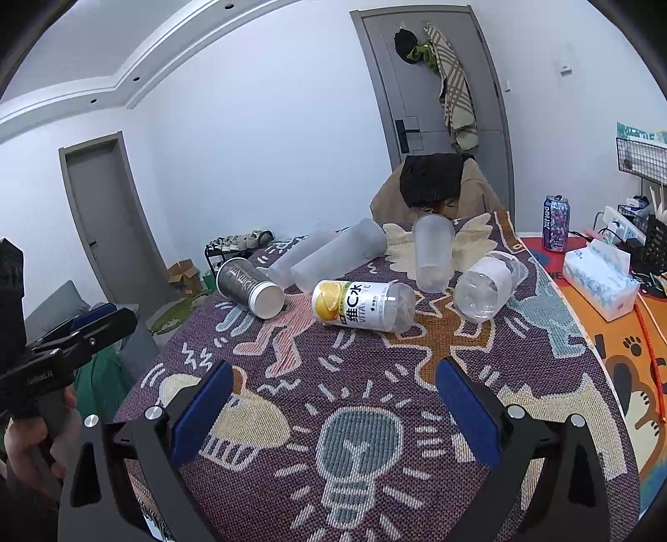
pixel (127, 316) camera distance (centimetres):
13.0
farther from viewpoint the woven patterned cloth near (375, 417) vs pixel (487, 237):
pixel (487, 237)
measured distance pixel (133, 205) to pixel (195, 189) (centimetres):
84.9
